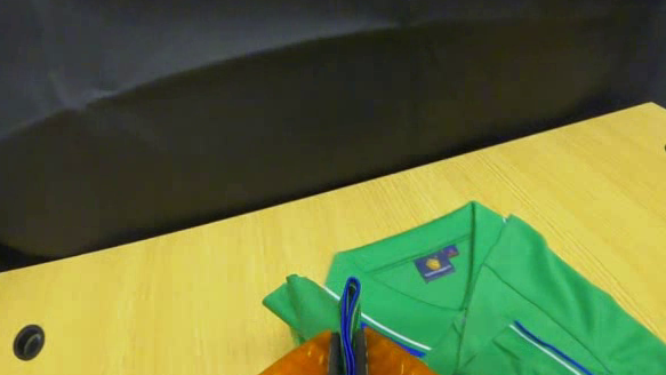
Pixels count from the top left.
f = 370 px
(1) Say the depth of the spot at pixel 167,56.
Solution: 0.264 m
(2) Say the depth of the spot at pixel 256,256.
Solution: 0.312 m
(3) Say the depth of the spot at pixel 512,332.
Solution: 0.206 m
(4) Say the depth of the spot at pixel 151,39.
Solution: 0.253 m
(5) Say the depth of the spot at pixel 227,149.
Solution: 0.328 m
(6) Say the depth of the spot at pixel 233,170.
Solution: 0.344 m
